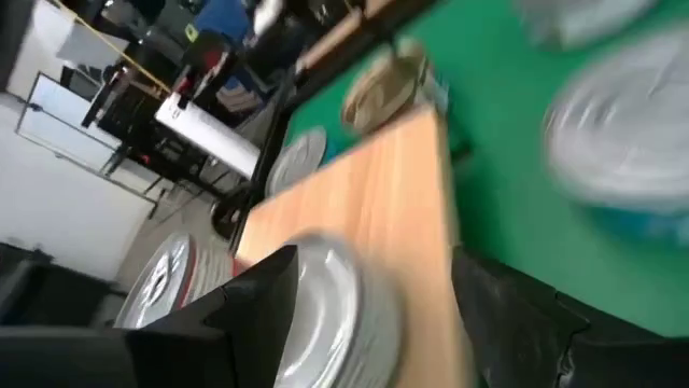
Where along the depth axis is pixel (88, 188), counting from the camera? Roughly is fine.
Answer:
about 369 centimetres
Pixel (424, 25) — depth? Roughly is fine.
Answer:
about 37 centimetres
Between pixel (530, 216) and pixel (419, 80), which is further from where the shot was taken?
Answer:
pixel (419, 80)
